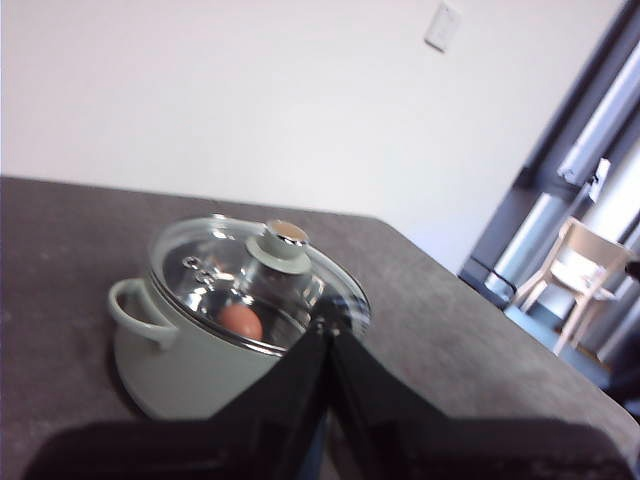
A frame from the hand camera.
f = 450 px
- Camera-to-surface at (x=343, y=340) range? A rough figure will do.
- It's 11 cm away.
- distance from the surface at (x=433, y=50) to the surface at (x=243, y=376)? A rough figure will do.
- Estimated: 95 cm.
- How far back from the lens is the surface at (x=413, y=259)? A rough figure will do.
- 109 cm from the camera.
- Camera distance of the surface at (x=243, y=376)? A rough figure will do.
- It's roughly 37 cm from the lens.
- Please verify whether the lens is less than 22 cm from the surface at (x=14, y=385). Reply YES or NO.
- NO
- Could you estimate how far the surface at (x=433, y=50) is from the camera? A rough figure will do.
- I'd say 107 cm.
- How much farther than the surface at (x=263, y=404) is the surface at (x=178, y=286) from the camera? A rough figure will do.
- The surface at (x=178, y=286) sits 31 cm further back.
